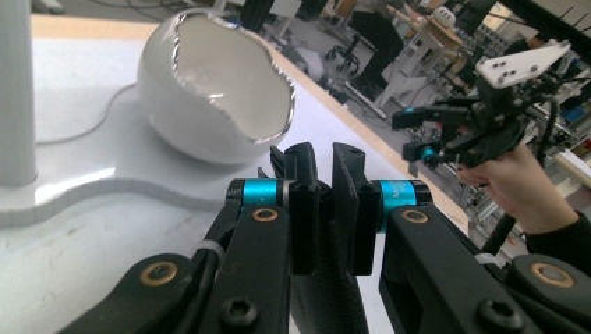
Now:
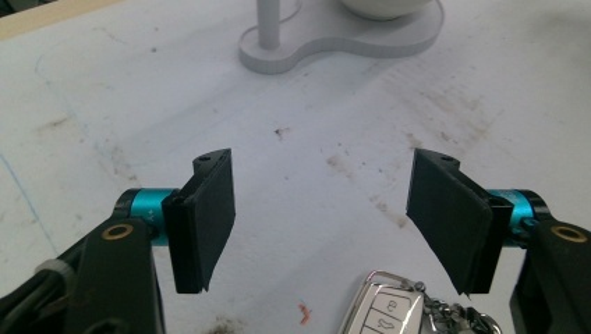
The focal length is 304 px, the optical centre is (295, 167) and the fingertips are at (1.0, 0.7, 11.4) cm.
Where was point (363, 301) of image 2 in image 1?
out of view
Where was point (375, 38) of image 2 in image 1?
[194, 186]
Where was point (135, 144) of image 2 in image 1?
out of view
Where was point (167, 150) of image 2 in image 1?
out of view
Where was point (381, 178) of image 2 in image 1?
out of view
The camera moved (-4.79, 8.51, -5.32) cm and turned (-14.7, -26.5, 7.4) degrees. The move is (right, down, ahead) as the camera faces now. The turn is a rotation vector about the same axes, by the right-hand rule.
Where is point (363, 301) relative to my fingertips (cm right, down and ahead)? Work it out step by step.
Same point in image 1: out of view, so can't triangulate
Estimated depth ≈ 17.5 cm
Right of the camera = (x − centre x) × depth / focal length = (363 − 295) × 17.5 / 304 = 3.9 cm
Down from the camera = (y − centre y) × depth / focal length = (301 − 167) × 17.5 / 304 = 7.7 cm
From the fingertips = (right, down, depth) − fingertips = (3.9, 7.7, 17.5) − (1.0, 0.7, 11.4) = (2.9, 7.0, 6.1) cm
If I closed now, would that point be between the fingertips? no
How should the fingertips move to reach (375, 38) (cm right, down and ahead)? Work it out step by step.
Same point in image 1: (194, 186)
Lens distortion: small
Without the rotation = (194, 186) rotated by (14.7, 26.5, -7.4) degrees = (336, 110)
Parallax in y = 110 − 38 = 72 px
Pixels from centre = 110 − 167 = -57 px
Depth = (focal length × move down − pixels from centre × move ahead) / parallax = (304 × 8.51 − (-57) × (-5.32)) / 72 = (2587.04 − 303.24) / 72 = 2283.8 / 72 = 31.7 cm
Right of the camera = (x − centre x) × depth / focal length = (375 − 295) × 31.7 / 304 = 8.3 cm
Down from the camera = (y − centre y) × depth / focal length = (38 − 167) × 31.7 / 304 = -13.5 cm
From the fingertips = (right, down, depth) − fingertips = (8.3, -13.5, 31.7) − (1.0, 0.7, 11.4) = (7.3, -14.2, 20.3) cm
If I closed now, would that point be between the fingertips? no
